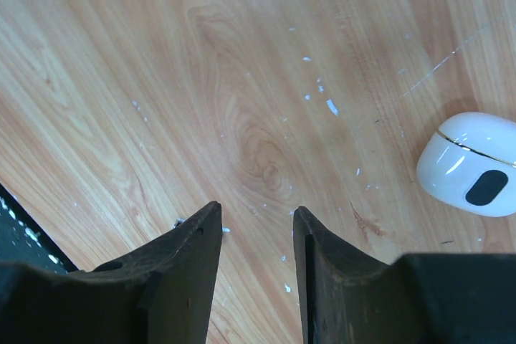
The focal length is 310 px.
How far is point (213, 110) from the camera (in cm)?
16.0
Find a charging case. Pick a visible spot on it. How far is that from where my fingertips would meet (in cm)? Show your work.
Where the fingertips would meet: at (256, 207), depth: about 14.9 cm
Charging case: at (488, 161), depth: about 13.1 cm
Ahead = object depth - fingertip depth = 13.1 - 14.9 = -1.8 cm
Right of the fingertips: about 10.0 cm
Down from the fingertips: about -2.2 cm
Straight-line distance = sqrt(ahead^2 + right^2 + down^2) = sqrt((-1.8)^2 + 10.0^2 + (-2.2)^2) = 10.4 cm
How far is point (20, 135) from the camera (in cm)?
18.2
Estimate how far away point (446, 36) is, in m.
0.133
